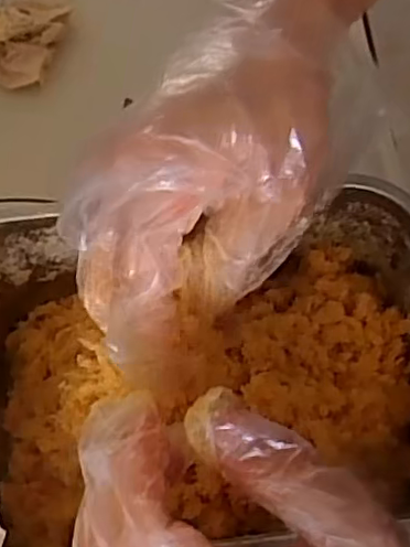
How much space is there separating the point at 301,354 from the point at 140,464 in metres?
0.141

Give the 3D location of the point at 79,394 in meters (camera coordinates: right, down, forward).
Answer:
(-0.053, 0.051, 0.282)

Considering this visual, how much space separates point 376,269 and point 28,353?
182 millimetres

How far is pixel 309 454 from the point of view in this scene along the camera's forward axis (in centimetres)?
19.1

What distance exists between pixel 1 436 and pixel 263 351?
0.462ft

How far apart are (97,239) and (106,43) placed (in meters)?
0.313

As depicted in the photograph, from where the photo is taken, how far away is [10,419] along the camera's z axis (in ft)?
1.092

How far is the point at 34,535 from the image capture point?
30.0 centimetres

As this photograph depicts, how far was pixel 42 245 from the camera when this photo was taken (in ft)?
1.026

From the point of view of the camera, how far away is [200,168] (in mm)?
202

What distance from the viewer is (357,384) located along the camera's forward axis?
0.296 metres

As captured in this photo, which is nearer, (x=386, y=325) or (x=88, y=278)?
(x=88, y=278)

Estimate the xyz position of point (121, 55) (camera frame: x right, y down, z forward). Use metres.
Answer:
(-0.060, -0.157, 0.501)

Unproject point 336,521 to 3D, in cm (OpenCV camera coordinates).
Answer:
(3.7, 6.9, 18.2)

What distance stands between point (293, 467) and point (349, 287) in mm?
151

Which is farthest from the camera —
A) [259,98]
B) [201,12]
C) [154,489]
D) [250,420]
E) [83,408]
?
[201,12]

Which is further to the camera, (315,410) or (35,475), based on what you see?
(35,475)

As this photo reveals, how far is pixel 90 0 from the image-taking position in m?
0.486

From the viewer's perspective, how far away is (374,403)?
0.954 feet

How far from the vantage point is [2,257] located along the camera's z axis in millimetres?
315

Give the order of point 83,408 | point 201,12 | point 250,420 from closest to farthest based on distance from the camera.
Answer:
point 250,420 → point 83,408 → point 201,12

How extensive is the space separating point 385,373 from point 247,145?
0.142 meters

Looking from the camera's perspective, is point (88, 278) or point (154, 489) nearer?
point (154, 489)
